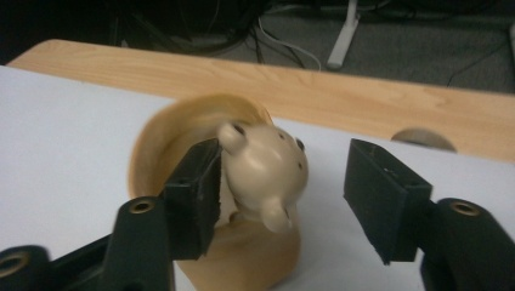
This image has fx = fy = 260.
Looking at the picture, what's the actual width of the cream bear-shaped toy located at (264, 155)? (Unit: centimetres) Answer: 2.1 centimetres
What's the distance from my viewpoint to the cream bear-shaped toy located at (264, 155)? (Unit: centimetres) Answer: 7.0 centimetres
